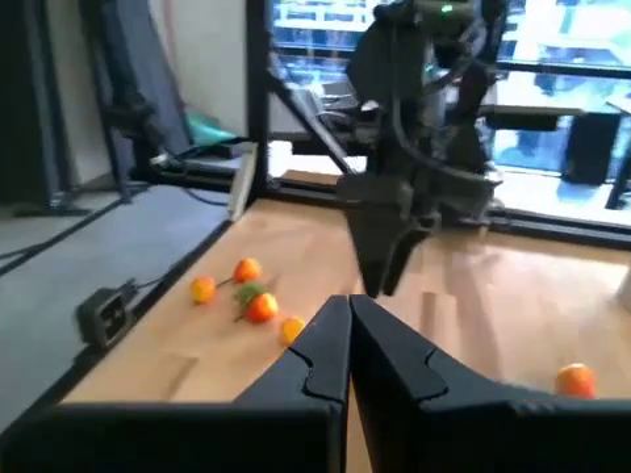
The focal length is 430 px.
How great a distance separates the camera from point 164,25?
3.315 metres

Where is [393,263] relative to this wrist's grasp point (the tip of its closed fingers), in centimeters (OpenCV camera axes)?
(6.9, 0.9, 32.2)

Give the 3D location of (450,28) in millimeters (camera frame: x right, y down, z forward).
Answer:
(109, -169, 342)

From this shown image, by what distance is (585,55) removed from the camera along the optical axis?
3.120m

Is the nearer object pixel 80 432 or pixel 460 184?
pixel 80 432

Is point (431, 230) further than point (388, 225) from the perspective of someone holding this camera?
Yes

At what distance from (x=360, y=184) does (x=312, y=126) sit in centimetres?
45.4

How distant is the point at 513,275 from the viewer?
2.026 ft

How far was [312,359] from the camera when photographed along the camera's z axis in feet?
0.228

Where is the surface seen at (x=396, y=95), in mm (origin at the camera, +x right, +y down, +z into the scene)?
(60, -105, 313)

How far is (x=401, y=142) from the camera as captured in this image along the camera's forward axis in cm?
36.0

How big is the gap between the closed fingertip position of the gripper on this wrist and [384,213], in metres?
0.249

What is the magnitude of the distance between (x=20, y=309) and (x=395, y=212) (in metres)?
1.893

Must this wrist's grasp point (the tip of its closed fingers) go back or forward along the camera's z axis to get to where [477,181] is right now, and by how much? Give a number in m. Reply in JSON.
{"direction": "forward", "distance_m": 0.250}

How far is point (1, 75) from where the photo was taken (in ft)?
7.480

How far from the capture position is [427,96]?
33.2 centimetres

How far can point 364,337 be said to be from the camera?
0.083 meters

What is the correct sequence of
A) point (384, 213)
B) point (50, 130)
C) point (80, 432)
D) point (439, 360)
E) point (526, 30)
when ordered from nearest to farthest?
point (80, 432)
point (439, 360)
point (384, 213)
point (50, 130)
point (526, 30)

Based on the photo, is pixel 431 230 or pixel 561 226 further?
pixel 561 226

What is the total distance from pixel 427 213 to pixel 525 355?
21.4 cm

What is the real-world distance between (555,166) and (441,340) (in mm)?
3355

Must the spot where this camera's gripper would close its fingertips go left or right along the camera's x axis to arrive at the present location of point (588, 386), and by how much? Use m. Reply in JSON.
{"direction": "right", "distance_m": 0.255}

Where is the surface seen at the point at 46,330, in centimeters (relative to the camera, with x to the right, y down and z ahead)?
(-102.2, 35.7, 159.4)

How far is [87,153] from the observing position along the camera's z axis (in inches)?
110.42

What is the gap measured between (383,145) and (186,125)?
3.340 metres

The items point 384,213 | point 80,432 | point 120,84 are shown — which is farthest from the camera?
point 120,84

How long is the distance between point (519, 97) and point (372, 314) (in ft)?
3.875
